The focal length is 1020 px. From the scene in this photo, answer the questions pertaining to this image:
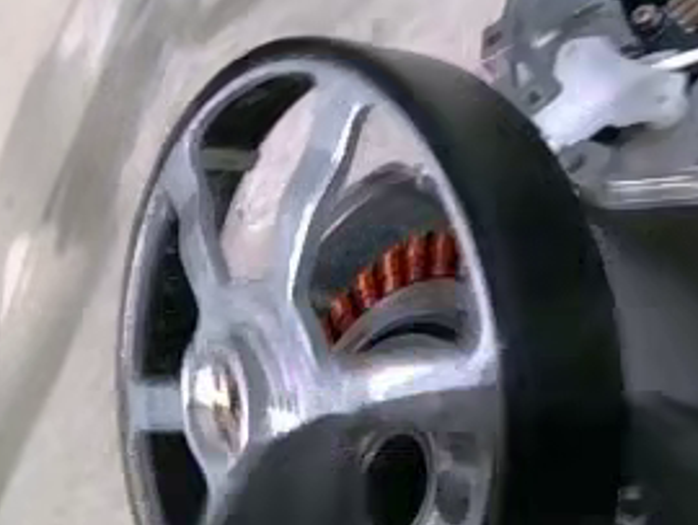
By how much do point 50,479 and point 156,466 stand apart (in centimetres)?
15.9

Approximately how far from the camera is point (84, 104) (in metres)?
0.365

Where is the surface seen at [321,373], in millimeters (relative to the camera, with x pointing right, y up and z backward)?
(-3, -13, -116)

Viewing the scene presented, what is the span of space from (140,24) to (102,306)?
98mm

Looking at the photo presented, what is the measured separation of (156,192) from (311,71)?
1.36 inches

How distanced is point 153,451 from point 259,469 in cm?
6.1

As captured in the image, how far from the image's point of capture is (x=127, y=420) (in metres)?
0.148

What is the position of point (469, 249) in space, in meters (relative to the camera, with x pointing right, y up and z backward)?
(0.011, 0.001, -0.093)

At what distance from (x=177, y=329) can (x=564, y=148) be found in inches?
2.32

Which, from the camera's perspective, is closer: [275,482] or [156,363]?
[275,482]

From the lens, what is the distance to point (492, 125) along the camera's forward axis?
103 millimetres

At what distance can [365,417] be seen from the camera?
0.109 metres

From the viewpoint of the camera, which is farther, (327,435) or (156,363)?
(156,363)

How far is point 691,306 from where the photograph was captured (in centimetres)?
12.7

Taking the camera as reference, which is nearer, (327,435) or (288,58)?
(327,435)

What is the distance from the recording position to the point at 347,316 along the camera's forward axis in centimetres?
12.8

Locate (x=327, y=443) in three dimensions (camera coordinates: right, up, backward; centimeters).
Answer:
(-0.2, -1.6, -9.1)

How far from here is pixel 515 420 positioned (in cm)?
8.8

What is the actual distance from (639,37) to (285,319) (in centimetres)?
5.7

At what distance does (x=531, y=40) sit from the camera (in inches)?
5.55

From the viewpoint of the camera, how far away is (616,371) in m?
0.093
